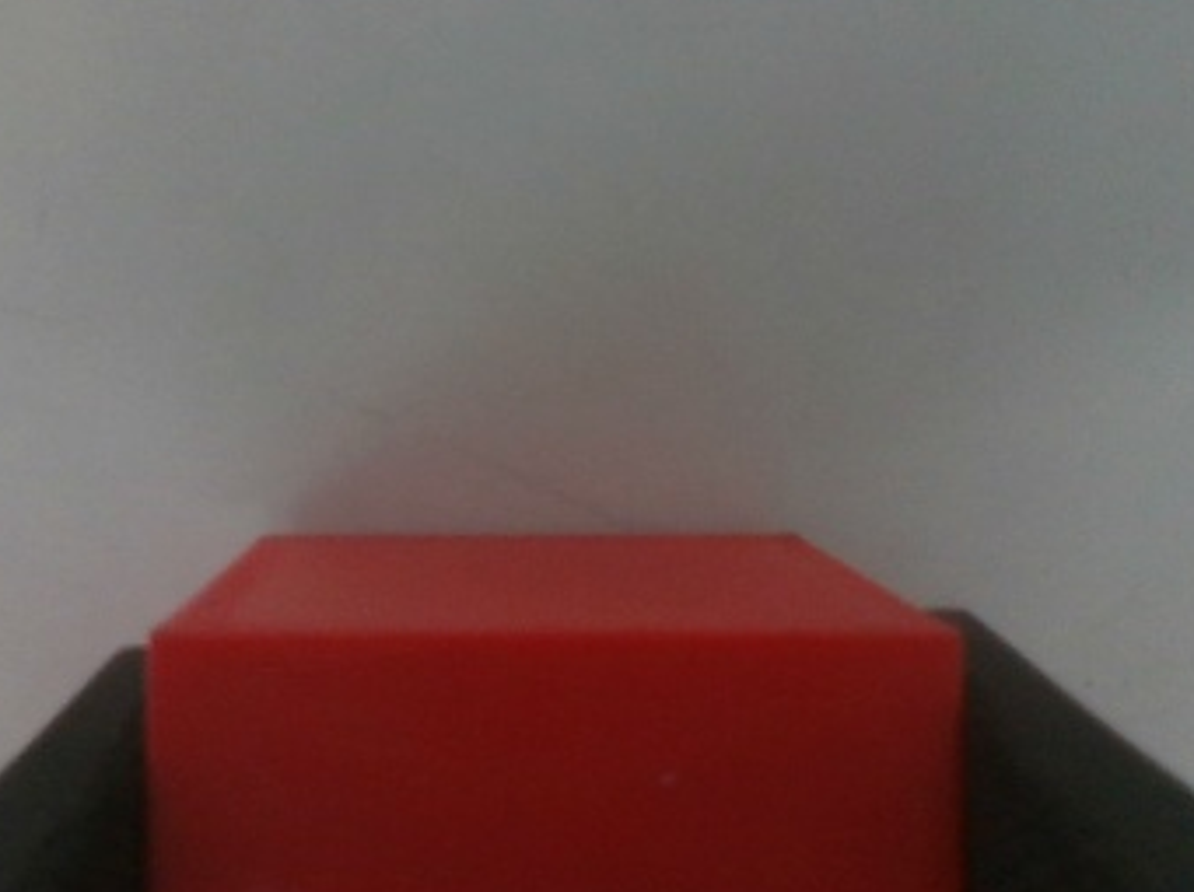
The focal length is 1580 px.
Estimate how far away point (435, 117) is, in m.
0.160
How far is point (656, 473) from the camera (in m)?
0.162
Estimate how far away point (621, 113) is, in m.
0.162
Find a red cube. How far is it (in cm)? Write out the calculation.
Position in the image: (551, 757)
Edge pixels: (152, 759), (957, 759)
Apparent size = 957 − 152 = 805 px
Real size ≈ 5.3 cm
Distance from the camera = focal length × real size / apparent size = 1580 × 5.3 / 805 = 10.4 cm
